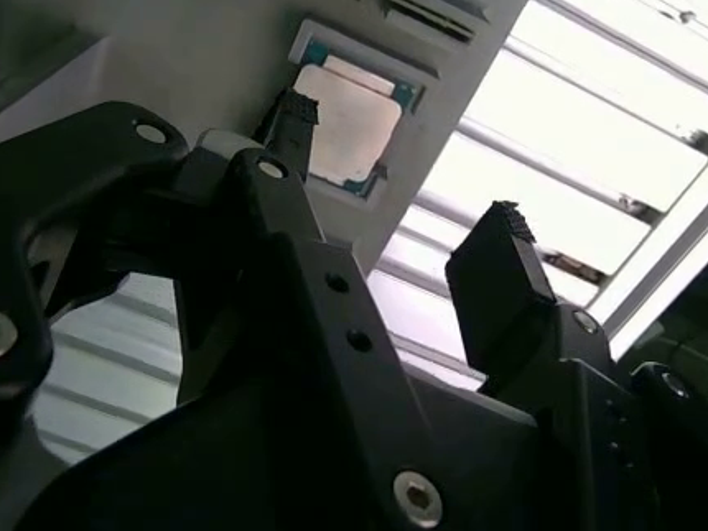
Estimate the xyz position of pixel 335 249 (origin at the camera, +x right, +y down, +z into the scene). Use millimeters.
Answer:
(-3, -3, 96)

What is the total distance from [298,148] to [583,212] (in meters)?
0.21

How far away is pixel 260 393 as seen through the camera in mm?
80

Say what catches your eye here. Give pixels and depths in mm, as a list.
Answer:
- cpu [349, 129]: 255 mm

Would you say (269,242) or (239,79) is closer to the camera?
(269,242)

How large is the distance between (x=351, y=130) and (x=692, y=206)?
163 millimetres

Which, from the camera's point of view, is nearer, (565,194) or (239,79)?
(239,79)

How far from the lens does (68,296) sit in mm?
95

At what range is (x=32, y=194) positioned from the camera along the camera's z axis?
3.25 inches

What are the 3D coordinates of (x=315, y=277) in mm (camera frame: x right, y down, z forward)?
(-5, 1, 88)

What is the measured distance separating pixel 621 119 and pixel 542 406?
0.690 ft

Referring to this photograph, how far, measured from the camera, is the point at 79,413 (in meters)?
0.38

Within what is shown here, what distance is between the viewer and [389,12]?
0.724 feet

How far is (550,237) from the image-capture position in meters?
0.31

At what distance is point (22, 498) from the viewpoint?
0.204 feet

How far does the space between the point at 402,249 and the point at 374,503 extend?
0.828 feet

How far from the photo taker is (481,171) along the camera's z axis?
11.33 inches

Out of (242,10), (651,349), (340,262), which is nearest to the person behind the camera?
(340,262)
